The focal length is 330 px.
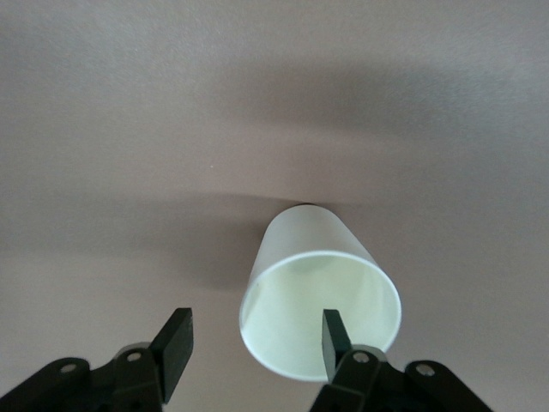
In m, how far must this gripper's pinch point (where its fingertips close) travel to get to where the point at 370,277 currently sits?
0.07

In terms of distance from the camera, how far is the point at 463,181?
218 millimetres

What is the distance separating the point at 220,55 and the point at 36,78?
105 mm

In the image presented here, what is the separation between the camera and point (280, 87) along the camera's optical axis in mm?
191

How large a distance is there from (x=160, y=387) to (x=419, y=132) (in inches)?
7.53

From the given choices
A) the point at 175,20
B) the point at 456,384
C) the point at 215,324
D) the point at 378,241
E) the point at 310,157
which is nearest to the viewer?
the point at 456,384

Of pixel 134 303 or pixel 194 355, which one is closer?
pixel 134 303

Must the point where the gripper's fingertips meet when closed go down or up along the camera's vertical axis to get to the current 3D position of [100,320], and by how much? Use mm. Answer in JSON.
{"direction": "down", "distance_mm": 22}

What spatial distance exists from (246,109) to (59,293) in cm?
19.0

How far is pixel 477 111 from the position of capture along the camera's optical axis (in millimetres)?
201

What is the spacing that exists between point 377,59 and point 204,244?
0.16 metres

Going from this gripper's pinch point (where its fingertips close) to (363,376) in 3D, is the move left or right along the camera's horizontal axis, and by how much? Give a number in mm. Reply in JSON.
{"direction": "right", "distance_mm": 38}

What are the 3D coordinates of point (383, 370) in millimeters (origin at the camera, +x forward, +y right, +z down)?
(115, 37, 56)

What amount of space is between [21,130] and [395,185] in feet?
0.76

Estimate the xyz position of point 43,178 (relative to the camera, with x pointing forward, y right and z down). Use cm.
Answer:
(20.7, -14.7, -1.9)

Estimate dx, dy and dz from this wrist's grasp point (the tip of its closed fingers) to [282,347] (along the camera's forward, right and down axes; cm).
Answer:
(1.0, 1.3, 1.0)

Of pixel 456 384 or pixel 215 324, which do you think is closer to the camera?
pixel 456 384

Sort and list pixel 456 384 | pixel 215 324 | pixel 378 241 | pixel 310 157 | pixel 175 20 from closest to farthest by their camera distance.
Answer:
1. pixel 456 384
2. pixel 175 20
3. pixel 310 157
4. pixel 378 241
5. pixel 215 324

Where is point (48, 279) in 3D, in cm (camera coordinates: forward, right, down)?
(23.6, -16.4, 5.0)

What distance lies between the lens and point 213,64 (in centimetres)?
18.6

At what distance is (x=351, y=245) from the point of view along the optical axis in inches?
6.28

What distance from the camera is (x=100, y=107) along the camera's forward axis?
0.19m

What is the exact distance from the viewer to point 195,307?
0.819ft

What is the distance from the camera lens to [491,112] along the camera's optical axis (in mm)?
201

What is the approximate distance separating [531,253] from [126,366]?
27.2 cm

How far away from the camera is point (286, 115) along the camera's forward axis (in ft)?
0.65

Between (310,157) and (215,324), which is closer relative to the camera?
(310,157)
